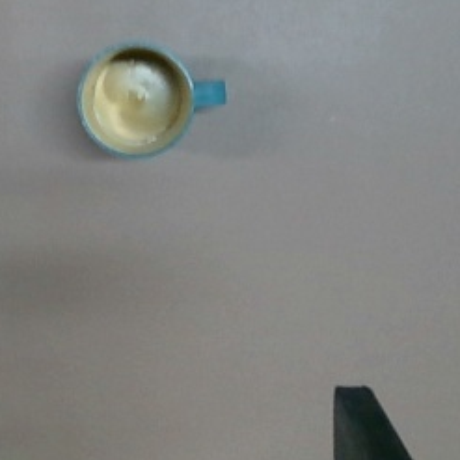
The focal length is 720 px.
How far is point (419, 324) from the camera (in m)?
0.62
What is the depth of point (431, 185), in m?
0.61
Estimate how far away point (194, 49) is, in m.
0.60
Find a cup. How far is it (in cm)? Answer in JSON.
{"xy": [138, 95], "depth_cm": 59.8}
